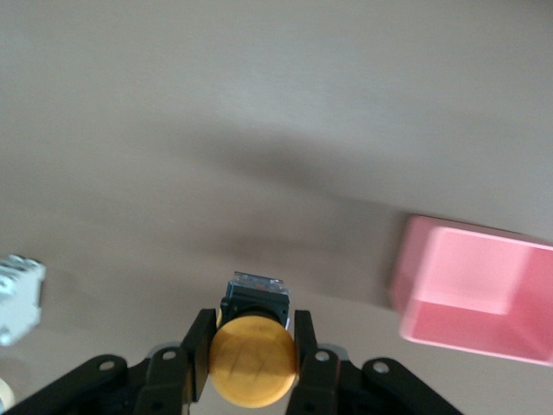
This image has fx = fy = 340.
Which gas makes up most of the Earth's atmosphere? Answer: Nitrogen.
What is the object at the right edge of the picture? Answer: It is a pink, open-topped rectangular container.
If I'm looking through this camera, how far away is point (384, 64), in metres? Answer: 0.308
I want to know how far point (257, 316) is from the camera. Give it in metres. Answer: 0.150
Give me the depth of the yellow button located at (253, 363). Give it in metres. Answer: 0.136
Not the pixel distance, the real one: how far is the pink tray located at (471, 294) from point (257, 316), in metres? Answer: 0.306
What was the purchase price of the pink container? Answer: The photo cannot show that.
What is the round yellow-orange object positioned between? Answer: The two black gripper fingers.
